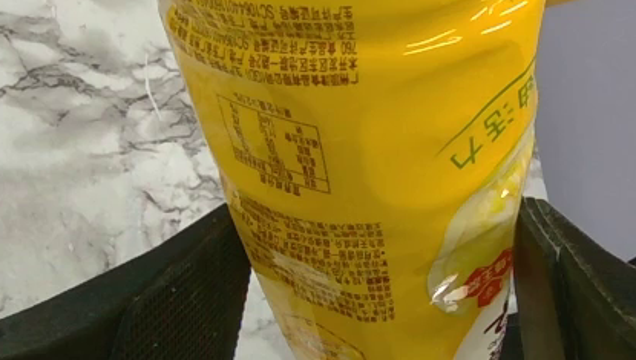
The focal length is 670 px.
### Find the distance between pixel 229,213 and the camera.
About 13.4 cm.

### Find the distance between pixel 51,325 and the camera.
About 8.5 cm.

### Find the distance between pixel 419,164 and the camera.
About 10.3 cm.

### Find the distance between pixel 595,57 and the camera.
About 81.0 cm.

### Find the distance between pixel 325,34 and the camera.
About 8.7 cm.

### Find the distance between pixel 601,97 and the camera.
About 80.6 cm.

